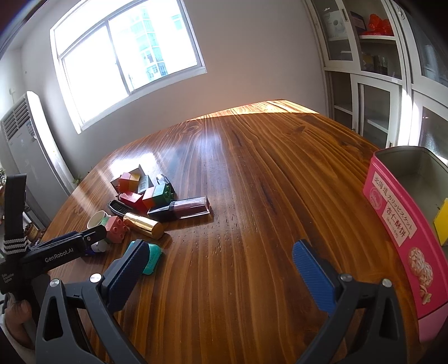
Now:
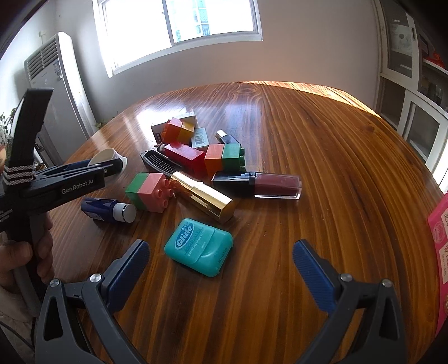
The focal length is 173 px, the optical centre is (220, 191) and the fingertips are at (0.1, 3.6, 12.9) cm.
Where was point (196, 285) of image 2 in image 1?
[142, 281]
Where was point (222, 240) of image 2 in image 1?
[151, 249]
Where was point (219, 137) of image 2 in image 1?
[157, 180]
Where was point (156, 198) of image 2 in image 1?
[113, 233]
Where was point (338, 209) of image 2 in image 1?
[244, 213]
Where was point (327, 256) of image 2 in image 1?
[229, 250]
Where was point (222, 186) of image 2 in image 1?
[155, 216]
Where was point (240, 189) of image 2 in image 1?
[166, 216]
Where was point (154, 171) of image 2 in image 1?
[114, 214]
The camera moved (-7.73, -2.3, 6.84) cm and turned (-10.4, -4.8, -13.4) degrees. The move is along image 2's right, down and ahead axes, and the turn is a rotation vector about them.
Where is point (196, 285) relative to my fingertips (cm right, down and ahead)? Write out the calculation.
Match in image 1: (142, 281)
Lens distortion: too large to triangulate
Estimated depth ≈ 12.3 cm
Right of the camera ≈ -1.9 cm
Down from the camera ≈ 7.5 cm
Offset = (right, down, depth) - fingertips = (-1.9, 7.5, 12.3) - (0.1, 3.6, 12.9) = (-2.0, 3.9, -0.6) cm
Would closing now pinch that exact spot? no
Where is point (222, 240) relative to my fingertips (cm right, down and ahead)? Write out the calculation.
Match in image 1: (151, 249)
Lens distortion: too large to triangulate
Estimated depth ≈ 13.1 cm
Right of the camera = (x - centre x) × depth / focal length = (222 - 220) × 13.1 / 173 = 0.2 cm
Down from the camera = (y - centre y) × depth / focal length = (240 - 191) × 13.1 / 173 = 3.7 cm
Offset = (right, down, depth) - fingertips = (0.2, 3.7, 13.1) - (0.1, 3.6, 12.9) = (0.1, 0.1, 0.2) cm
Would closing now pinch that exact spot? yes
